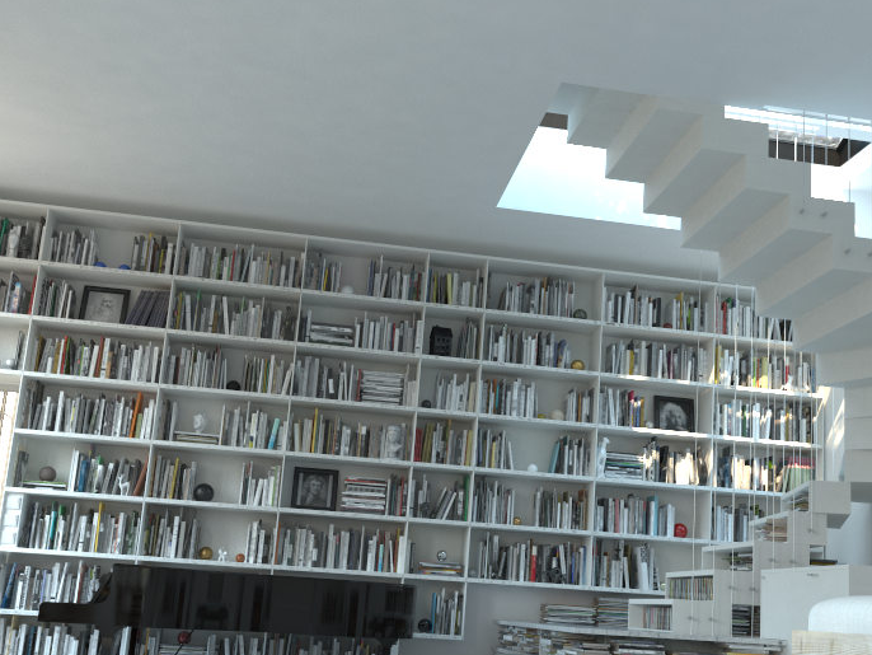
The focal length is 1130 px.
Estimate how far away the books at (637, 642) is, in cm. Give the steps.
Endpoints: (612, 641), (664, 643)
Physical span ~ 26.0 cm
Span in pixels = sqrt((664 - 612)**2 + (643 - 641)**2) = 52 px
Distance = focal length * physical span / span in pixels = 1130 * 26.0 / 52 = 565.0 cm
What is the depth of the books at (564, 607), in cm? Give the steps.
Endpoints: (540, 607), (592, 608)
Physical span ~ 35.7 cm
Span in pixels = sqrt((592 - 540)**2 + (608 - 607)**2) = 52 px
Distance = focal length * physical span / span in pixels = 1130 * 35.7 / 52 = 775.8 cm
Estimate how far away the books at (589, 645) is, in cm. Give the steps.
Endpoints: (573, 644), (610, 647)
Physical span ~ 18.8 cm
Span in pixels = sqrt((610 - 573)**2 + (647 - 644)**2) = 37 px
Distance = focal length * physical span / span in pixels = 1130 * 18.8 / 37 = 574.2 cm
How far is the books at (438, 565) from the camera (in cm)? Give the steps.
Endpoints: (418, 564), (462, 566)
Physical span ~ 29.7 cm
Span in pixels = sqrt((462 - 418)**2 + (566 - 564)**2) = 44 px
Distance = focal length * physical span / span in pixels = 1130 * 29.7 / 44 = 762.8 cm
